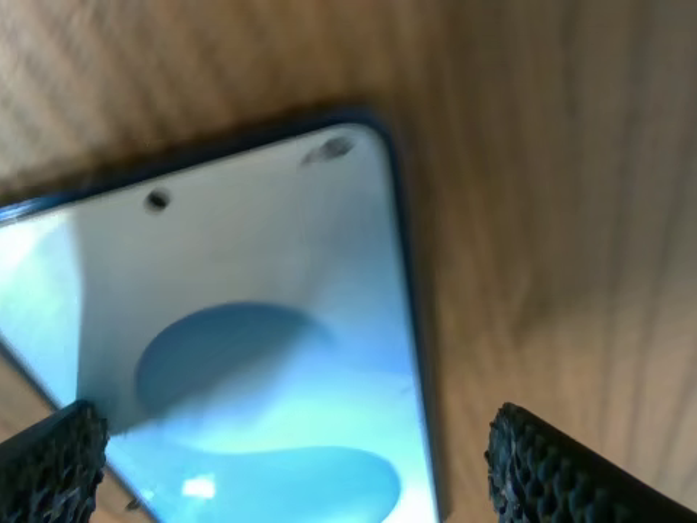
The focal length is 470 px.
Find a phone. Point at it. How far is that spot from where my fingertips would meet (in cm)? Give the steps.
Where the fingertips would meet: pixel (295, 429), depth: about 9.5 cm
Phone: pixel (188, 292), depth: about 8.6 cm
Forward = object depth - fingertip depth = 8.6 - 9.5 = -0.9 cm
Right of the fingertips: about -1.9 cm
Down from the fingertips: about -2.8 cm
Distance = sqrt(forward^2 + right^2 + down^2) = sqrt((-0.9)^2 + (-1.9)^2 + (-2.8)^2) = 3.5 cm
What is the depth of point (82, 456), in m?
0.09
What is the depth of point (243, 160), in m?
0.07
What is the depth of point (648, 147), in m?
0.09
